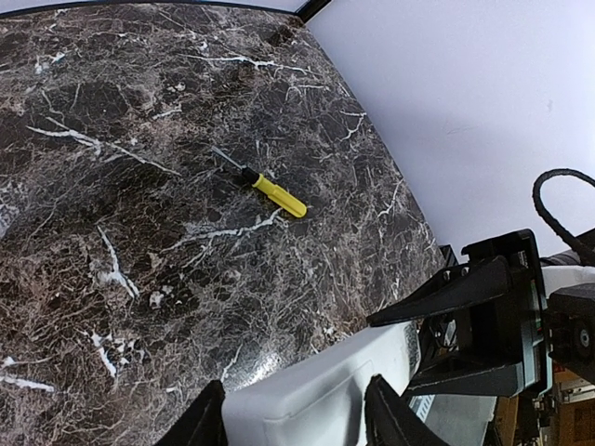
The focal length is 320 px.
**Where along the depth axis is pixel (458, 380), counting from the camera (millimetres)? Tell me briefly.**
134 millimetres.

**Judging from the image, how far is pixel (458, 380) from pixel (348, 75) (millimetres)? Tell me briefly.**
They're about 770 millimetres apart.

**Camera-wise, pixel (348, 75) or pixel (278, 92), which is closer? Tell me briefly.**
That's pixel (278, 92).

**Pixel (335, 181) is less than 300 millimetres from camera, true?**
no

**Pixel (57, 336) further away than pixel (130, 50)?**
no

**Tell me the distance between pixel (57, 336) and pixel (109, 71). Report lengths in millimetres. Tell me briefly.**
Best guess: 282 millimetres.

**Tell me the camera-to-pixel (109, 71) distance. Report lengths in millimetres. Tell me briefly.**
295 millimetres or so.

